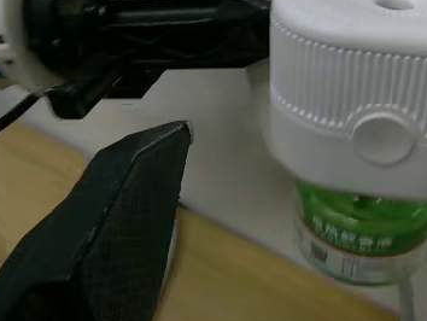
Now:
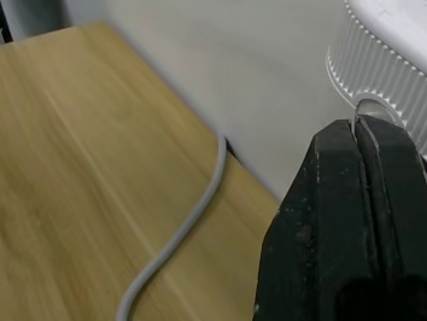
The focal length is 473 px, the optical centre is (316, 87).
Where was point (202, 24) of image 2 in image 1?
hidden
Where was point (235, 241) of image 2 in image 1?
[204, 285]
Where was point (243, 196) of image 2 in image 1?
[200, 242]
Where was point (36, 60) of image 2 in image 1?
out of view
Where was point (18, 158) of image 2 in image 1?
out of view
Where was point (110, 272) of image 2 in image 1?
out of view
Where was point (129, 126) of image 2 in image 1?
hidden
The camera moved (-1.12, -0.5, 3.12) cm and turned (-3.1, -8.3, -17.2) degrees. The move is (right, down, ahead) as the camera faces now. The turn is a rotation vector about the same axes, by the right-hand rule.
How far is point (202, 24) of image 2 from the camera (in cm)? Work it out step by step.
Same point in image 1: hidden, so can't triangulate
Depth ~ 41.8 cm
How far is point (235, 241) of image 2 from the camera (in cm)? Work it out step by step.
Same point in image 1: (204, 285)
Lens distortion: small
With the camera's turn undone = (204, 285) rotated by (3.1, 8.3, 17.2) degrees = (228, 221)
Parallax in y = 221 - 241 = -20 px
Pixels from centre = 221 - 87 = 134 px
Depth = (focal length * move down - pixels from centre * move ahead) / parallax = (473 * (-0.5) - 134 * 3.12) / (-20) = (-236.5 - 418.08) / (-20) = -654.58 / (-20) = 32.7 cm
